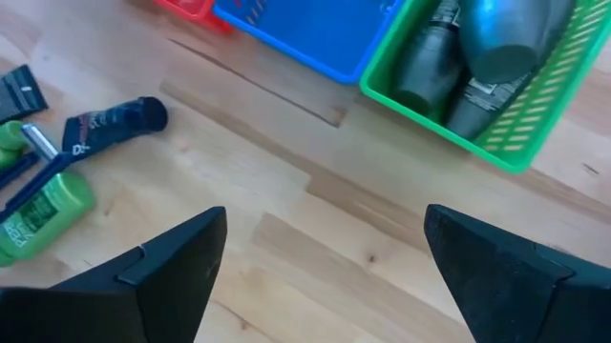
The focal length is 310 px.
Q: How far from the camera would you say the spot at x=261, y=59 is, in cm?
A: Approximately 26.0 cm
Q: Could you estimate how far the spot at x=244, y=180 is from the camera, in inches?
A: Approximately 10.2 in
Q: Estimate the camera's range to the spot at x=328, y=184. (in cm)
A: Approximately 25.2 cm
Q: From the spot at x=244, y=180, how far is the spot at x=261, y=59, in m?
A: Approximately 0.102 m
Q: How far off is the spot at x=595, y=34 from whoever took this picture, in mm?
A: Approximately 181 mm
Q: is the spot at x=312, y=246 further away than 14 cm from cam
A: Yes
